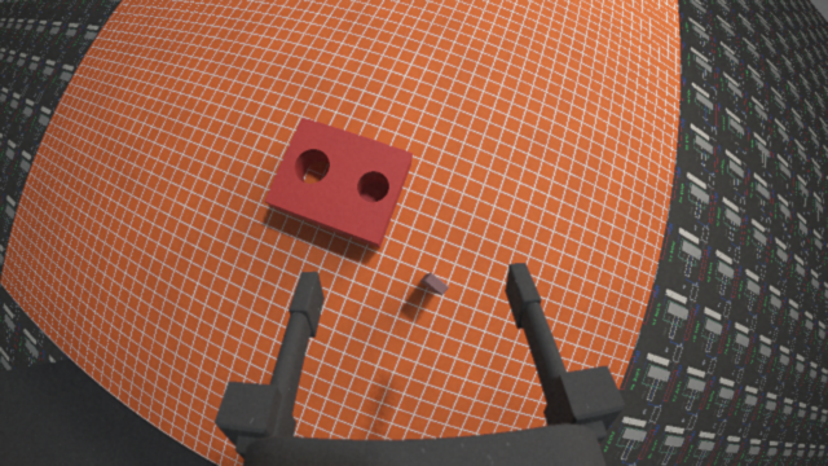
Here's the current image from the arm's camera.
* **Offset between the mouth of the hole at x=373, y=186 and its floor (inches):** 1.3 inches
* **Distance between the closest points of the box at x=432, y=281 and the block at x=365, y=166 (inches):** 1.9 inches
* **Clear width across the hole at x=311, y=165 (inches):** 1.3 inches
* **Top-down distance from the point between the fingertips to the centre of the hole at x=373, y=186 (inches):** 3.4 inches
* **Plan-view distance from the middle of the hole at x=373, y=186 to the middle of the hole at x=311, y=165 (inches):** 2.3 inches
